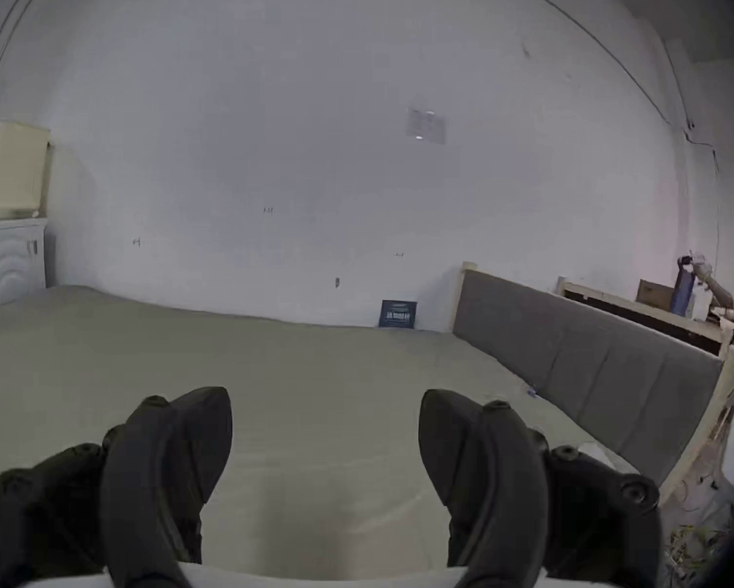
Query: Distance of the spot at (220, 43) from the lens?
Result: 0.81 m.
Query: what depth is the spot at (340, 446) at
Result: 0.50 m.
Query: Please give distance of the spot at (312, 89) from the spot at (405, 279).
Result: 0.99 m.
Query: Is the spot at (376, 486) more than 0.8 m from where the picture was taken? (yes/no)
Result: No.
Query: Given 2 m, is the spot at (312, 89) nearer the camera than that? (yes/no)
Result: Yes.
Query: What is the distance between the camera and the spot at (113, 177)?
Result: 0.85 m.
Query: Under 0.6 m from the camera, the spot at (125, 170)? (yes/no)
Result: No.
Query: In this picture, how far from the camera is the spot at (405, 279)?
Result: 1.29 m.
